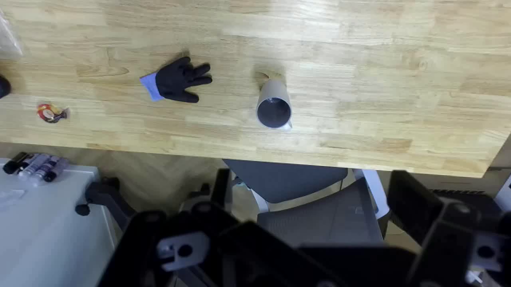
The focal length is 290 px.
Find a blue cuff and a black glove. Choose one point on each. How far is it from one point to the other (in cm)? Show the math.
Blue cuff: at (148, 80), depth ≈ 78.4 cm
Black glove: at (178, 76), depth ≈ 76.0 cm
Gap across the image ≈ 8.7 cm
Depth gap = 78.4 - 76.0 = 2.4 cm
Distance = √(gap across the image² + depth gap²) = √(8.7² + 2.4²) = 9.0 cm
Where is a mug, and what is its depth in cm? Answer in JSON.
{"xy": [274, 111], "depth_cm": 76.7}
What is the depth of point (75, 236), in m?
1.663
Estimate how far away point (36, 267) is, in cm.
137.3
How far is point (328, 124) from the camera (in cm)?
83.9
